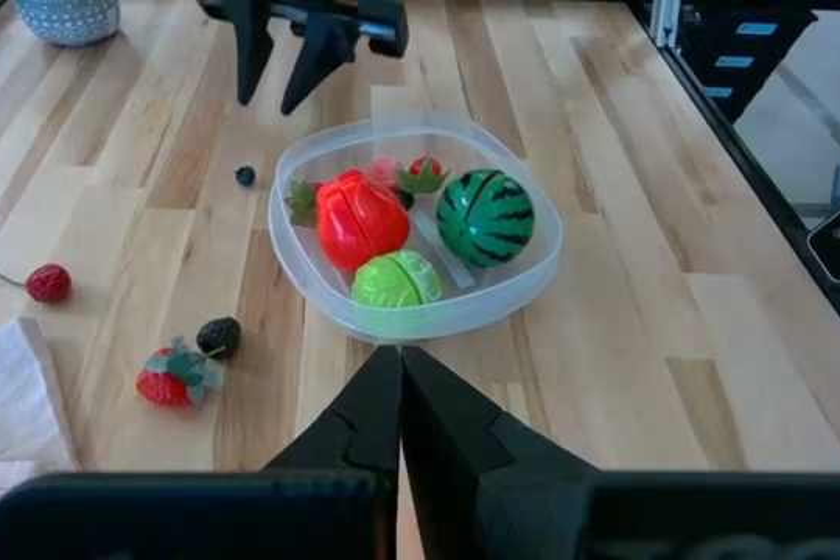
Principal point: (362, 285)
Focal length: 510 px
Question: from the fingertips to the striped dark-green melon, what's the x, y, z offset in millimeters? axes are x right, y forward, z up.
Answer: (63, 193, 65)

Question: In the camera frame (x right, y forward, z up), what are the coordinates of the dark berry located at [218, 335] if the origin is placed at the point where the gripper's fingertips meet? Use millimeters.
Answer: (-94, 184, -10)

